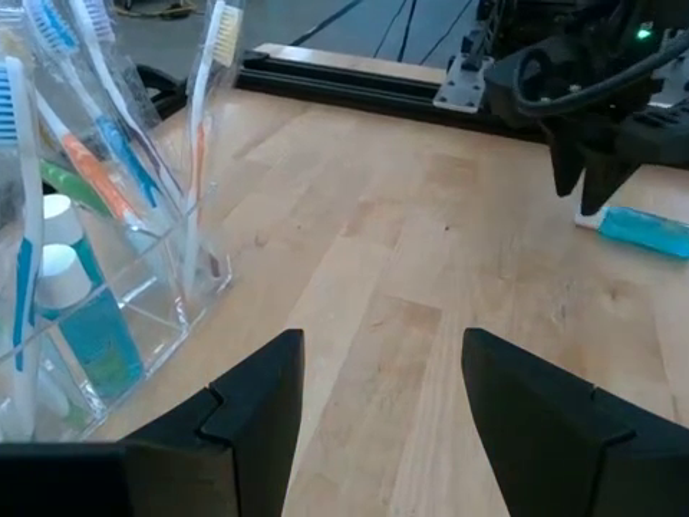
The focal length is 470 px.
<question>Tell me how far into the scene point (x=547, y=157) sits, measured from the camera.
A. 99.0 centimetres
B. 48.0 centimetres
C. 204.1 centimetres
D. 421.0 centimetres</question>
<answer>B</answer>
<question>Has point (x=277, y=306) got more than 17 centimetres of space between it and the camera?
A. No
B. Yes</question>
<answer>B</answer>
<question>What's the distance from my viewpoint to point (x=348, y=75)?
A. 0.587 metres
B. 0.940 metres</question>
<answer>A</answer>
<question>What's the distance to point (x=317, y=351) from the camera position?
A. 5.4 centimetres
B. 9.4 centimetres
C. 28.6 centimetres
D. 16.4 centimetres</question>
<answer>C</answer>
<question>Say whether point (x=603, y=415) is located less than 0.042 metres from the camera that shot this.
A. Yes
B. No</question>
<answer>B</answer>
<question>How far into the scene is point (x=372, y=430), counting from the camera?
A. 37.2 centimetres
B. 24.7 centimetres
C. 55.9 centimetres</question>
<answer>B</answer>
